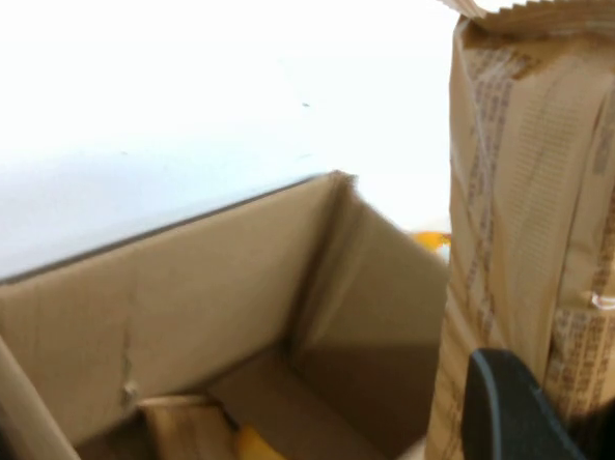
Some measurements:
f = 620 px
Prompt: Which is at a greater distance from the camera, the packet at <538, 190> or pixel <343, 339>? Reply in plain English.
Response: Pixel <343, 339> is farther.

Prompt: Which lies at the greater depth: pixel <59, 368> or pixel <302, 219>? Reply in plain English.
Response: Pixel <302, 219>.

Prompt: Which is the more faraway one, pixel <483, 374> or pixel <103, 312>? Reply in plain English.
Response: Looks like pixel <103, 312>.

Prompt: I'd like the distance from the camera to pixel <584, 292>. Report lengths in cm. Roughly is fine. Reply in plain English.
Response: Approximately 10 centimetres.

Prompt: How far from the camera would you say pixel <359, 218> is in cm? Roughly is fine. Reply in plain English.
Response: About 49 centimetres from the camera.

